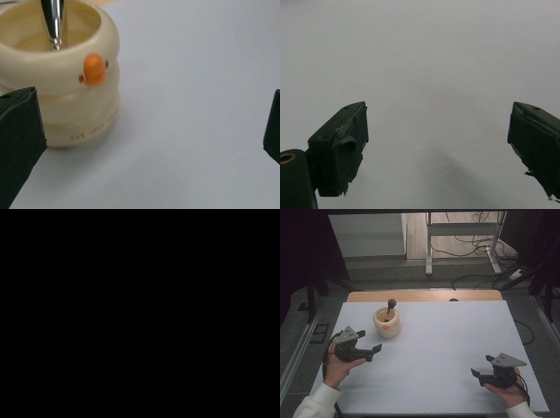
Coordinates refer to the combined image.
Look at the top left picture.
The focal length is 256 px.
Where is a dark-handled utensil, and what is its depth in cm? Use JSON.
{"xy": [53, 11], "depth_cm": 19.3}
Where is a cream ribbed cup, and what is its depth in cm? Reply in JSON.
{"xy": [53, 72], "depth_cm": 16.9}
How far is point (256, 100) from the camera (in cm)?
29.1
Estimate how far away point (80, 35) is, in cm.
23.7
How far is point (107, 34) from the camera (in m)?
0.19
